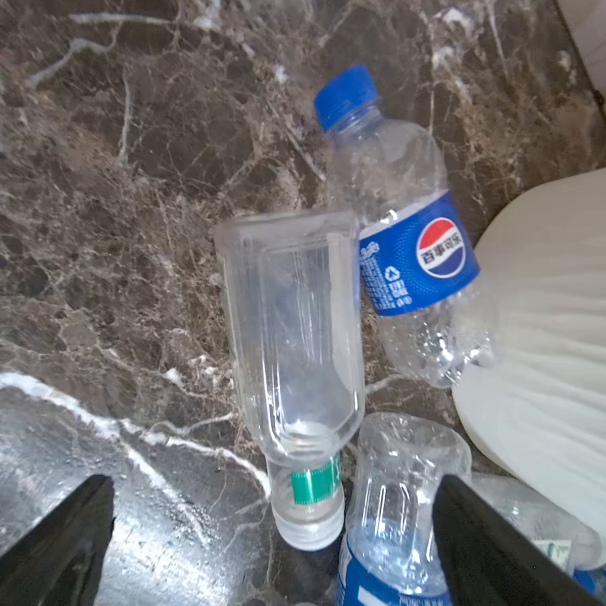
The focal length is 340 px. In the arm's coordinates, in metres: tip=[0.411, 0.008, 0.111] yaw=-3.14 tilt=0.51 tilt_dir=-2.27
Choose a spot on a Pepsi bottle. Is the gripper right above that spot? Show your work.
Pepsi bottle: at (415, 256)
Spot straight below the gripper: (206, 386)
Offset right in the picture ≈ 0.090 m
Offset up in the picture ≈ 0.065 m
Picture right, in the arm's axes = (cos(yaw), sin(yaw)) = (cos(-3.14), sin(-3.14)) = (-1.000, -0.002)
Picture up, in the arm's axes = (-sin(yaw), cos(yaw)) = (0.002, -1.000)
Move = offset right · picture right + offset up · picture up = 0.090 · (-1.000, -0.002) + 0.065 · (0.002, -1.000) = (-0.090, -0.065) m
Goal = tip + move = (0.411, 0.008) + (-0.090, -0.065) = (0.321, -0.057) m
Distance to move = √((-0.090)² + (-0.065)²) = 0.111 m
Lined up (within 0.02 m)? 0.111 ≥ 0.02, so no
